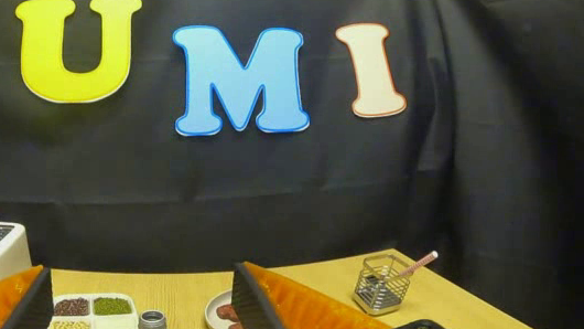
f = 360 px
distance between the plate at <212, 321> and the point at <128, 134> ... 483 mm
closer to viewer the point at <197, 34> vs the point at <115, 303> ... the point at <115, 303>
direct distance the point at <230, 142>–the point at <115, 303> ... 469 mm
